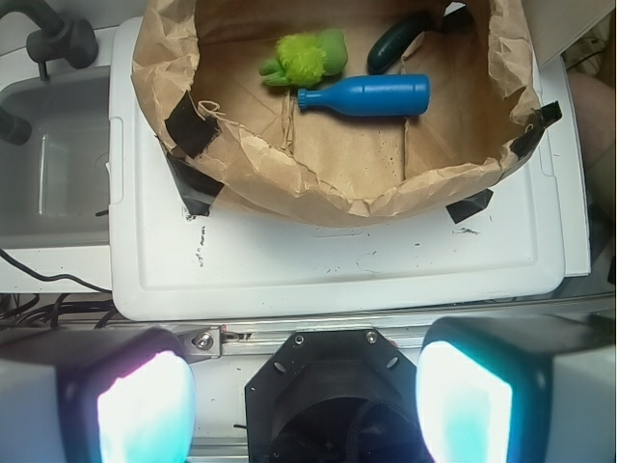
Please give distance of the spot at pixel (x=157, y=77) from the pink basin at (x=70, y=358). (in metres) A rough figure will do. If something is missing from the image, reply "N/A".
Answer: N/A
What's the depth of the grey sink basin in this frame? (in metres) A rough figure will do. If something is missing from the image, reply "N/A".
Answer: Estimated at 0.37 m.
